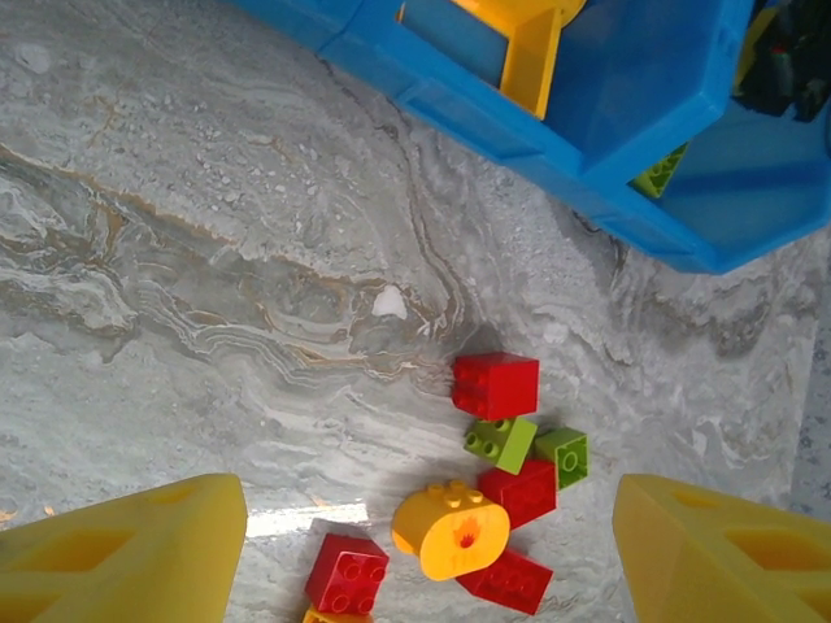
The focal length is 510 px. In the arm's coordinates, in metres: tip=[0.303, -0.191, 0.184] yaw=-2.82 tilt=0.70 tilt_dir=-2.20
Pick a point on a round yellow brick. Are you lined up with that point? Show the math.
Round yellow brick: at (452, 528)
Going straight down, the gripper lands at: (219, 370)
Gap right in the picture ≈ 0.112 m
Gap up in the picture ≈ -0.094 m
Picture right, in the arm's axes = (cos(yaw), sin(yaw)) = (cos(-2.82), sin(-2.82)) = (-0.949, -0.316)
Picture up, in the arm's axes = (-sin(yaw), cos(yaw)) = (0.316, -0.949)
Move = gap right · picture right + gap up · picture up = 0.112 · (-0.949, -0.316) + (-0.094) · (0.316, -0.949) = (-0.136, 0.054) m
Target = tip + move = (0.303, -0.191) + (-0.136, 0.054) = (0.167, -0.137) m
Length of the move = √((-0.136)² + 0.054²) = 0.146 m
Lined up (within 0.02 m)? 0.146 ≥ 0.02, so no
